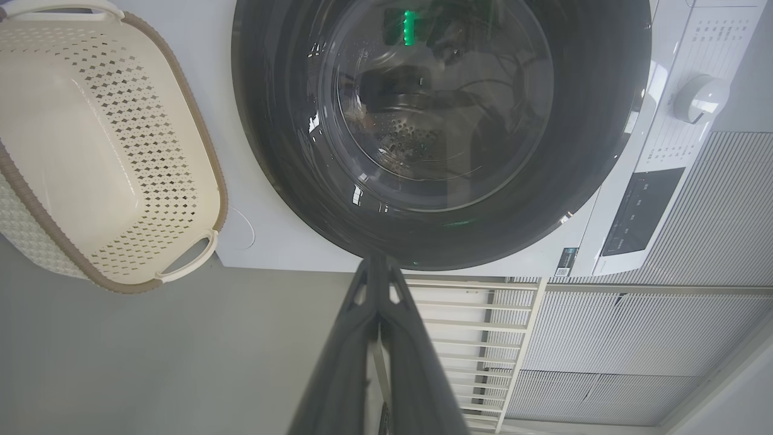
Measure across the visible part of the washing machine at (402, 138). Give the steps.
Physical size ≈ 60.6 cm
Endpoints: (231, 138), (705, 138)
Apparent size = 705 − 231 = 474 px
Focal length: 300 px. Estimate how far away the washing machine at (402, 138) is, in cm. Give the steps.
Depth = focal length × physical size / apparent size = 300 × 60.6 / 474 = 38.4 cm
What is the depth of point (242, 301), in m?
0.676
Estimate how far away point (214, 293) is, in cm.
58.9
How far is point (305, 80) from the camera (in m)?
0.351
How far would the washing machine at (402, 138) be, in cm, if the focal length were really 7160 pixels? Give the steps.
Depth = focal length × physical size / apparent size = 7160 × 60.6 / 474 = 915.4 cm
